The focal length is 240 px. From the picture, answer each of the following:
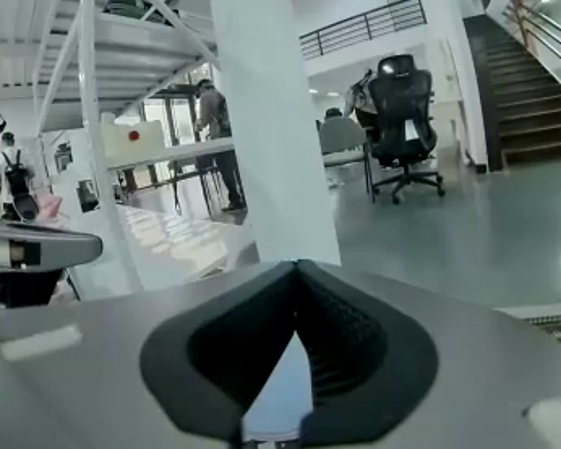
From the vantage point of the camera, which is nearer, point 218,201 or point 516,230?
point 516,230

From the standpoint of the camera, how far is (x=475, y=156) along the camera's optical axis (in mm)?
1834

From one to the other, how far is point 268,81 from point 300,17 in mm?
6687

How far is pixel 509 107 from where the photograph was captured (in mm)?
1843

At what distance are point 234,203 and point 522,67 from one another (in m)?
4.281

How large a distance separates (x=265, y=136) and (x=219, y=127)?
176.8cm

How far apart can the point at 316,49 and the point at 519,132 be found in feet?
17.683

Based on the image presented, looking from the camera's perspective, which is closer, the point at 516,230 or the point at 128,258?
the point at 128,258

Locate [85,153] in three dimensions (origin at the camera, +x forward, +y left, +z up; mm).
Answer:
(681, 651, 185)

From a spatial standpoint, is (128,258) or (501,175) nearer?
(128,258)

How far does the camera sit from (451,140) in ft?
9.576

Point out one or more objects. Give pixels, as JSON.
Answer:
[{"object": "plate", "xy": [271, 399]}]

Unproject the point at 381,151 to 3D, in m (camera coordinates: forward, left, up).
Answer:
(1.777, -0.808, 0.546)

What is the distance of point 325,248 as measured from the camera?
982mm

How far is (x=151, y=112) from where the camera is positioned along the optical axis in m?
5.110

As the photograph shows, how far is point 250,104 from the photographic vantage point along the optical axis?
715 mm

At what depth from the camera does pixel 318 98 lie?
19.315ft

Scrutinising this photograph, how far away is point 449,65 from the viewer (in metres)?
1.928
